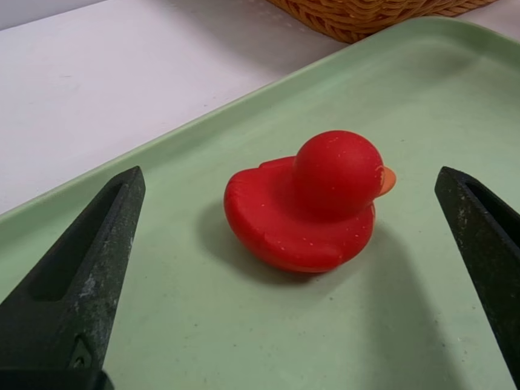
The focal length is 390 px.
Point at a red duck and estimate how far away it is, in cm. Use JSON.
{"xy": [297, 200], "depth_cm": 13.2}
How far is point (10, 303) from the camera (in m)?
0.072
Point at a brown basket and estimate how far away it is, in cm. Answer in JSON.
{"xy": [348, 5], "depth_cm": 22.2}
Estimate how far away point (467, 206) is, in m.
0.103
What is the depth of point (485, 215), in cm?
9.5
